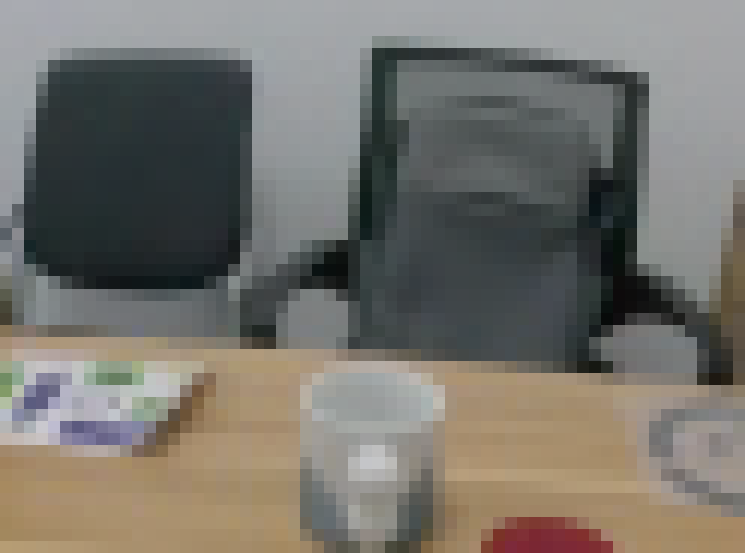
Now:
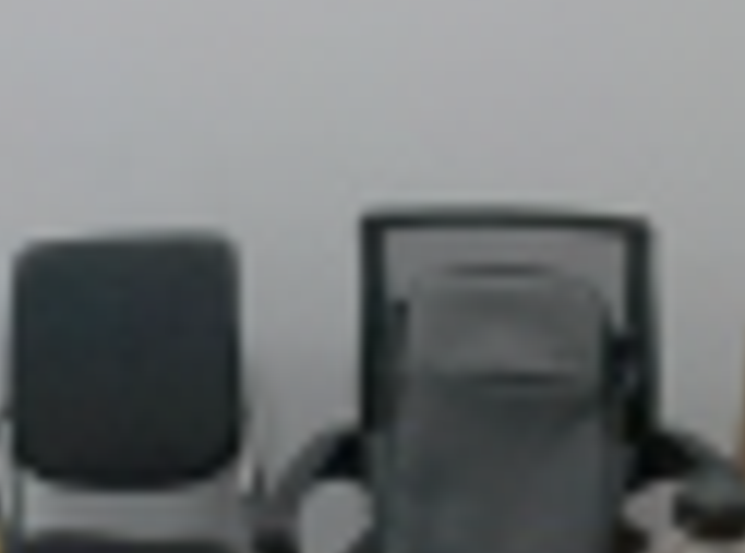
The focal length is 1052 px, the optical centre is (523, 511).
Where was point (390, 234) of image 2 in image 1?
[398, 65]
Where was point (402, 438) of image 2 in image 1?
[389, 250]
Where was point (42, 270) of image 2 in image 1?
[66, 81]
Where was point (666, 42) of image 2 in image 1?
out of view
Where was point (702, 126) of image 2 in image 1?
out of view
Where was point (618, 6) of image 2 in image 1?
out of view
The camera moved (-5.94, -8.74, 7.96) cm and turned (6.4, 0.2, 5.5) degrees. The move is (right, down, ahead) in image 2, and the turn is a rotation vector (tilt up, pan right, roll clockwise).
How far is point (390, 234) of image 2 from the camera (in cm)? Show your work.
In image 1: (398, 65)
Lens distortion: too large to triangulate
Estimated depth ≈ 144.6 cm
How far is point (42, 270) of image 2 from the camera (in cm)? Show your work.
In image 1: (66, 81)
Lens distortion: too large to triangulate
Estimated depth ≈ 148.1 cm
